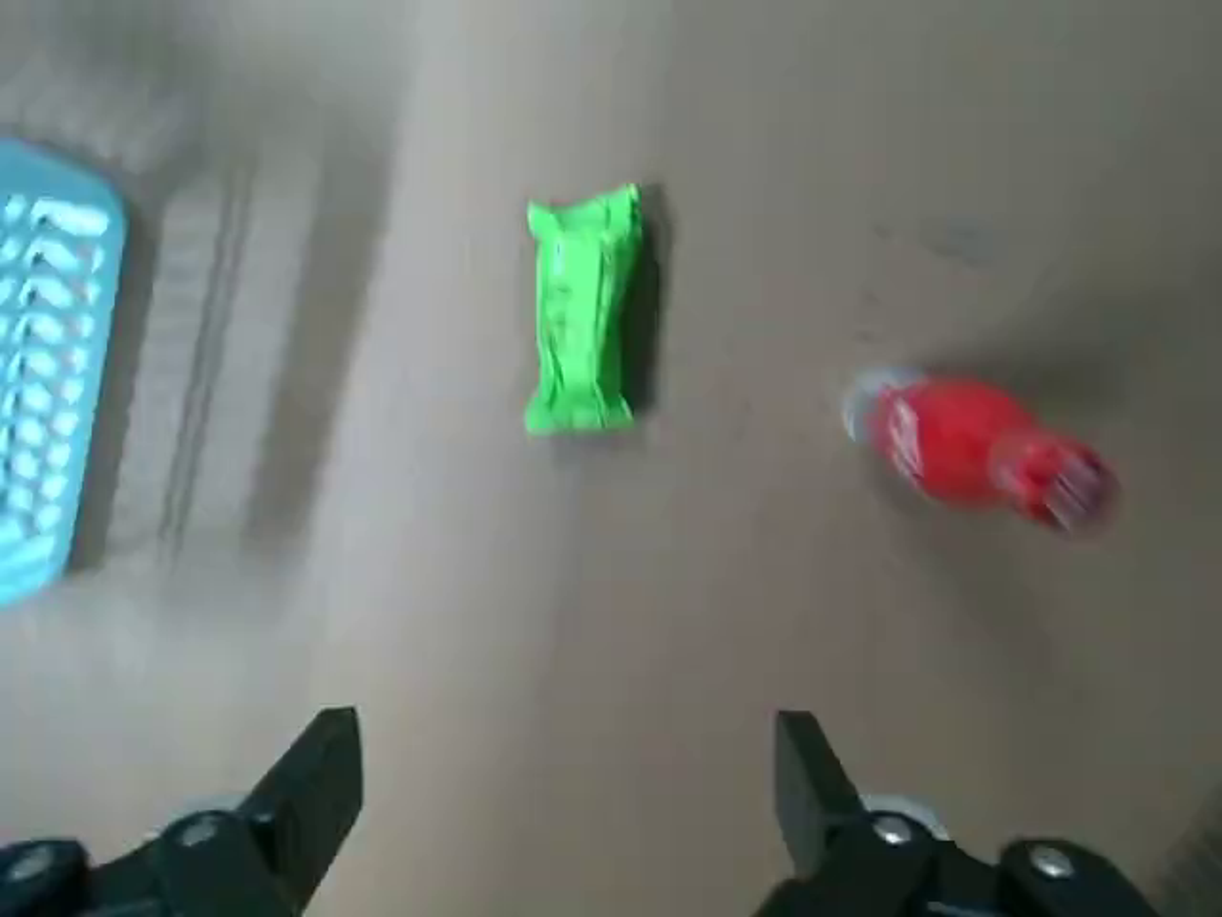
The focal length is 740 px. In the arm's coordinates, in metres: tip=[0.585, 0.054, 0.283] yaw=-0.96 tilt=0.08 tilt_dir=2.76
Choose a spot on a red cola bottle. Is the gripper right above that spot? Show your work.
Red cola bottle: pixel (965, 444)
Where the gripper would land: (632, 479)
Gap right in the picture ≈ 0.132 m
Gap up in the picture ≈ 0.039 m
Picture right, in the arm's axes = (cos(yaw), sin(yaw)) = (cos(-0.96), sin(-0.96)) = (0.574, -0.819)
Picture up, in the arm's axes = (-sin(yaw), cos(yaw)) = (0.819, 0.574)
Move = gap right × picture right + gap up × picture up = 0.132 × (0.574, -0.819) + 0.039 × (0.819, 0.574) = (0.108, -0.086) m
Target = tip + move = (0.585, 0.054) + (0.108, -0.086) = (0.693, -0.032) m
Distance to move = √(0.108² + (-0.086)²) = 0.138 m
Lined up (within 0.02 m)? 0.138 ≥ 0.02, so no
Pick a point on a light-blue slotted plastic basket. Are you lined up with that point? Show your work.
Light-blue slotted plastic basket: pixel (50, 362)
Where the gripper would land: (632, 479)
Gap right in the picture ≈ -0.304 m
Gap up in the picture ≈ 0.072 m
Picture right, in the arm's axes = (cos(yaw), sin(yaw)) = (cos(-0.96), sin(-0.96)) = (0.574, -0.819)
Picture up, in the arm's axes = (-sin(yaw), cos(yaw)) = (0.819, 0.574)
Move = gap right × picture right + gap up × picture up = -0.304 × (0.574, -0.819) + 0.072 × (0.819, 0.574) = (-0.116, 0.290) m
Target = tip + move = (0.585, 0.054) + (-0.116, 0.290) = (0.469, 0.344) m
Distance to move = √((-0.116)² + 0.290²) = 0.312 m
Lined up (within 0.02 m)? 0.312 ≥ 0.02, so no
